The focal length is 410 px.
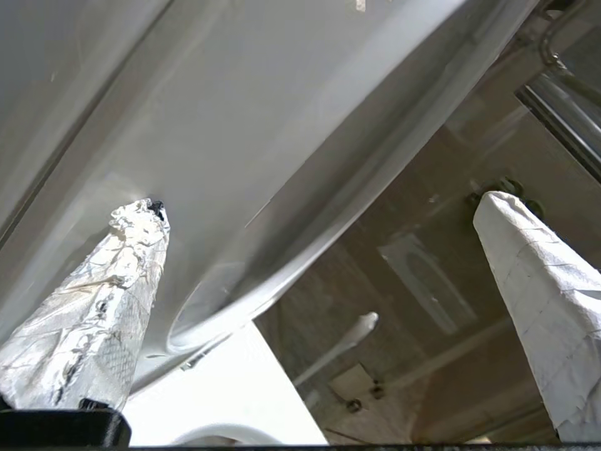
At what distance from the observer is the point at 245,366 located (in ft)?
1.464

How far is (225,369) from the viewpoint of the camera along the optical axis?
421mm

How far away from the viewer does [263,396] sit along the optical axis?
44.4 cm

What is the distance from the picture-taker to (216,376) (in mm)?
407
